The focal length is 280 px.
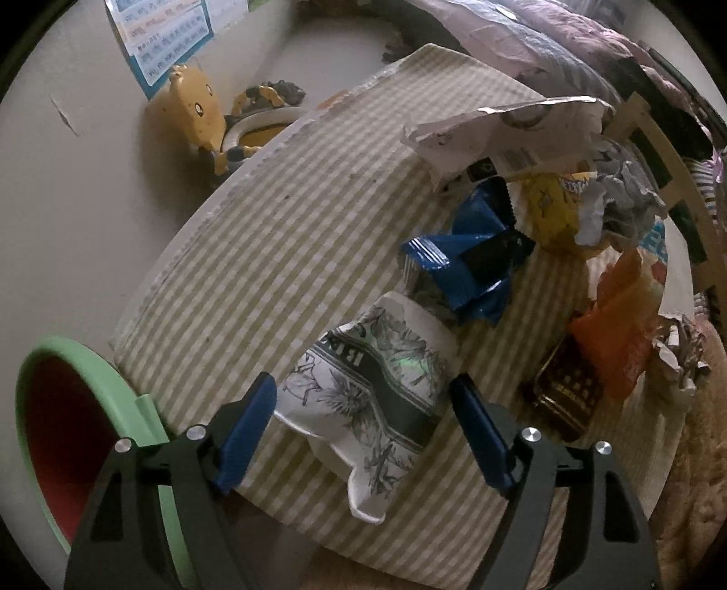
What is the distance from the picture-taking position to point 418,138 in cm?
15.8

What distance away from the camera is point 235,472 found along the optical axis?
0.07m

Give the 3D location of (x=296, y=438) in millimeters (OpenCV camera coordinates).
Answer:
(-36, 69, 131)

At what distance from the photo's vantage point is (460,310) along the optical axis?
96 millimetres

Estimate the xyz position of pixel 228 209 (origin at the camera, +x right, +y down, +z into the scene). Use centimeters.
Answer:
(-9.3, -6.7, 16.7)

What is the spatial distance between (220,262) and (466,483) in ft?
0.65

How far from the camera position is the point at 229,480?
2.42 inches

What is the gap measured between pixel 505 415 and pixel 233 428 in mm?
89

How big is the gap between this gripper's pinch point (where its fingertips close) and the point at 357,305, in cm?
4.2

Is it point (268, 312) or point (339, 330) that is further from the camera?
point (268, 312)

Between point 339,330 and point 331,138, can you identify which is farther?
point 331,138

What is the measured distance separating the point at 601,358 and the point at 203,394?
9.00 inches

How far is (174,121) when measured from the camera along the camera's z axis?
41.9cm

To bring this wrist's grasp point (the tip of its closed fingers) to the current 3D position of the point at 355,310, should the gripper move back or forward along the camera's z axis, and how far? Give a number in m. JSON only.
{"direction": "forward", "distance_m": 0.022}

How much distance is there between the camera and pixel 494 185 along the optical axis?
0.15m

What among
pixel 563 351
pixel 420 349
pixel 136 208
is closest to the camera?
pixel 420 349

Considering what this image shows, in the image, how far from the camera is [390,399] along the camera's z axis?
104 millimetres

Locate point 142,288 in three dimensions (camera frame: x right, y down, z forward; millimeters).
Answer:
(-152, -12, 147)

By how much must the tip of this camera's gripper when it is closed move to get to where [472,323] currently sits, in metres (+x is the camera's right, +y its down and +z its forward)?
(0.063, -0.025, 0.023)

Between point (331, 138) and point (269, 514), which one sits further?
point (331, 138)

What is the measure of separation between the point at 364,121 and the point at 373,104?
0.108 feet

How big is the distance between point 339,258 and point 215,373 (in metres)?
0.10

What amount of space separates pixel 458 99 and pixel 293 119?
1.817ft

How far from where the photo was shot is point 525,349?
15.1cm

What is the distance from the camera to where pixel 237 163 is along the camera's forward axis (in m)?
0.48

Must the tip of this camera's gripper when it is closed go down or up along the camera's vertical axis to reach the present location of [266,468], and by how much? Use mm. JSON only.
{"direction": "down", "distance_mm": 52}

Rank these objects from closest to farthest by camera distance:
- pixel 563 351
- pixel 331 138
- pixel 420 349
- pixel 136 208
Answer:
1. pixel 420 349
2. pixel 563 351
3. pixel 331 138
4. pixel 136 208
